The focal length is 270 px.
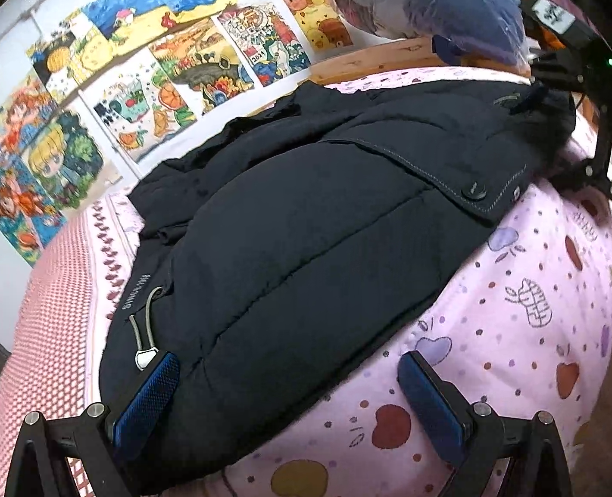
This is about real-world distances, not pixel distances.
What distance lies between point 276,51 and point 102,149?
743mm

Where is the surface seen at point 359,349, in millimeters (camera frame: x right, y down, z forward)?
(20, 37, 93)

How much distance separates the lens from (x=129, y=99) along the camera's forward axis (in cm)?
62.9

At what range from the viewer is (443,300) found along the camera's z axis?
0.112 metres

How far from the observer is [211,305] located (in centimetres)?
10.8

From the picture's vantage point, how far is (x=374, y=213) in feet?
0.392

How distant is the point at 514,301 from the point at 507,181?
0.068m

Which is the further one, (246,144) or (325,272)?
(246,144)

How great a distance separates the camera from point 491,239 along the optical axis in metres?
0.119

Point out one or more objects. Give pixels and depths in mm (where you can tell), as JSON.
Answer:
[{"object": "pink bed sheet", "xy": [508, 322], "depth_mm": 88}, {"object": "grey drawcord toggle", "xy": [144, 358]}, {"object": "pink checked cover", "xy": [47, 322]}, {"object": "wooden headboard", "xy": [374, 57], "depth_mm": 654}, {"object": "dark navy padded jacket", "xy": [292, 218], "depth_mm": 124}]

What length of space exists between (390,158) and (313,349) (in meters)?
0.111

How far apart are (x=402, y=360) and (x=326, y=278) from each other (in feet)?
0.154

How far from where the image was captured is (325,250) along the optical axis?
0.111m

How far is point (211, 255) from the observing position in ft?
0.406

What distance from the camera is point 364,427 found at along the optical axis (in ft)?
0.281

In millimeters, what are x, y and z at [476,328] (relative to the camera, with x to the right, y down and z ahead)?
(76, 33, 96)

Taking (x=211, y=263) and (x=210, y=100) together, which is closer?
(x=211, y=263)

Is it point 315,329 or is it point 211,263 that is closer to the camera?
point 315,329
